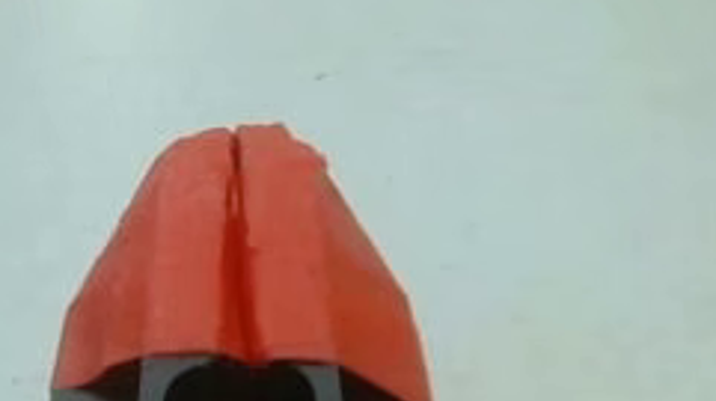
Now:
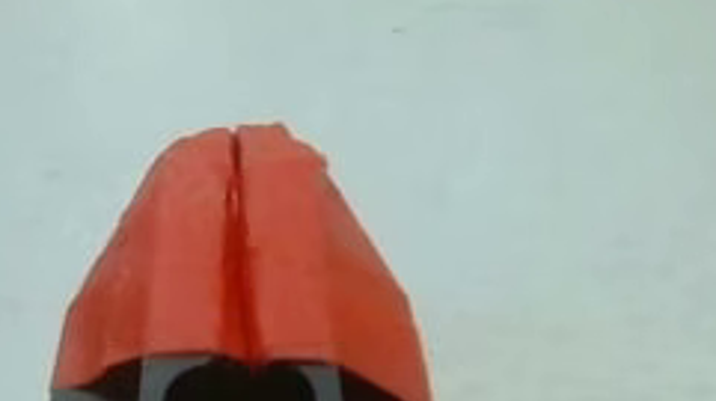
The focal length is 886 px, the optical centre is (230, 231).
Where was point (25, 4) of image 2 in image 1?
out of view
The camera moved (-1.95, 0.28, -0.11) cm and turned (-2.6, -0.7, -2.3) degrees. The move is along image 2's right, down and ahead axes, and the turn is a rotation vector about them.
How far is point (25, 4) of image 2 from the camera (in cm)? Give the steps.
In image 1: out of view, so can't triangulate
Estimated depth ≈ 34.0 cm
